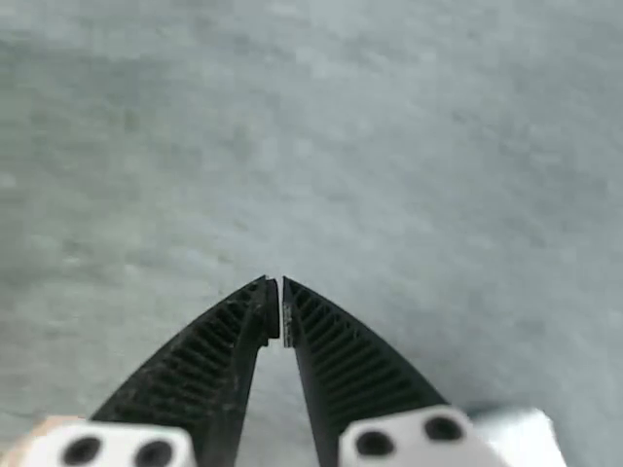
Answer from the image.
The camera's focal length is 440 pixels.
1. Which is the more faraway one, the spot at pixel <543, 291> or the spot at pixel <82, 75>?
The spot at pixel <543, 291>.
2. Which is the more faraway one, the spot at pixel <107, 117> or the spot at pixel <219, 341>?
The spot at pixel <107, 117>.
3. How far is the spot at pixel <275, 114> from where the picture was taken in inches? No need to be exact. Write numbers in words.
Nine inches.
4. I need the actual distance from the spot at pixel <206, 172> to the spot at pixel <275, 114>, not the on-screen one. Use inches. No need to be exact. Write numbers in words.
Two inches.
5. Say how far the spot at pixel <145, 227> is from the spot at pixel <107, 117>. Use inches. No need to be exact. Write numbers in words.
Two inches.
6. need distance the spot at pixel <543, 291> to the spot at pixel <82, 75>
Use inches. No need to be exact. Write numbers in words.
Eleven inches.
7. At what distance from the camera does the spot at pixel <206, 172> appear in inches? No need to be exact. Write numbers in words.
Nine inches.
